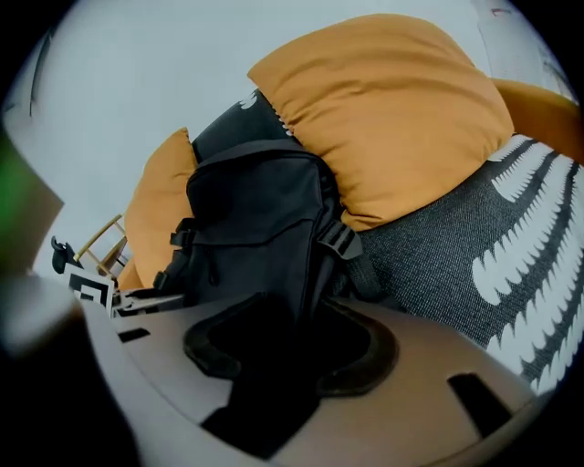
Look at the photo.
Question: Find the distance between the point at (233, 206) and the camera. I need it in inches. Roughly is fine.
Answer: 7

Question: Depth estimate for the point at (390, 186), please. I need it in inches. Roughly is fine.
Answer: 5

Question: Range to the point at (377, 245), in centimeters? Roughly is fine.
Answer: 13

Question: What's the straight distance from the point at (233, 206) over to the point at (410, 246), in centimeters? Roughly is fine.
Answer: 22

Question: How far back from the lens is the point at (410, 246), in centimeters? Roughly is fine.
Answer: 11

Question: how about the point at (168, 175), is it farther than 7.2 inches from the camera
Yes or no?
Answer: yes

